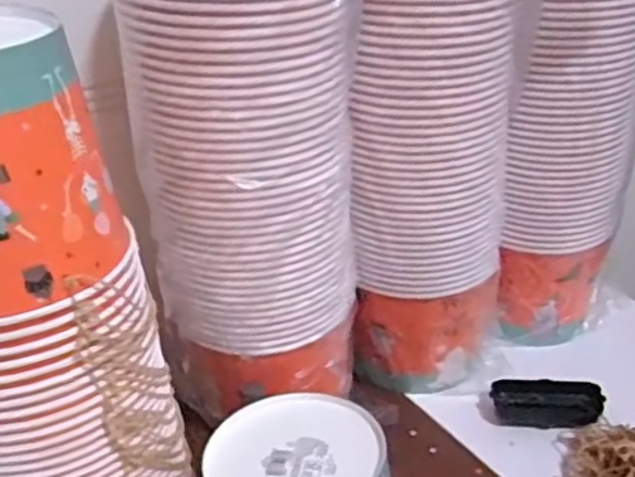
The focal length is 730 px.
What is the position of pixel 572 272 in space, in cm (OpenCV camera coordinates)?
(27.7, 3.7, 77.8)

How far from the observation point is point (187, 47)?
524 mm

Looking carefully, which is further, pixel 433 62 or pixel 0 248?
pixel 433 62

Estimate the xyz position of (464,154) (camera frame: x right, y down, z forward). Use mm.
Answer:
(130, -73, 649)

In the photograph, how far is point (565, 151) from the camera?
27.96 inches

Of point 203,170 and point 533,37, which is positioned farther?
point 533,37

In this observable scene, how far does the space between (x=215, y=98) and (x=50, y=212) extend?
6.36 inches

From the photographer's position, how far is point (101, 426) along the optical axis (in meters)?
0.468

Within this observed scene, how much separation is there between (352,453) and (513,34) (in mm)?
377

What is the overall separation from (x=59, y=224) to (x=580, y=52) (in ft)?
1.563

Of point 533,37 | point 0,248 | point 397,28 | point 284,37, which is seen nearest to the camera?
point 0,248

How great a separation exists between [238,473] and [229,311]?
14.2cm

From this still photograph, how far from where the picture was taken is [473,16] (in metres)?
0.584

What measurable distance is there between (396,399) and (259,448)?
256 mm

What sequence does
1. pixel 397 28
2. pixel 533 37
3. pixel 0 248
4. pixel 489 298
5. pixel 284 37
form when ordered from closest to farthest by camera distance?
pixel 0 248 → pixel 284 37 → pixel 397 28 → pixel 533 37 → pixel 489 298

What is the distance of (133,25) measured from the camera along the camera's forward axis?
535mm

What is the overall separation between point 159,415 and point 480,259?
1.149 feet

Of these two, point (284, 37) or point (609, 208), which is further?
point (609, 208)

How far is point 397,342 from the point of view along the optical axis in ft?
2.416

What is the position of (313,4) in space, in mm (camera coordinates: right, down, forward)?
(-1, -157, 524)

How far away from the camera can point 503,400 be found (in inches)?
28.39

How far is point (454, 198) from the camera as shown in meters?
0.668

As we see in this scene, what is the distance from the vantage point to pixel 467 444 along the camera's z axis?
0.703m
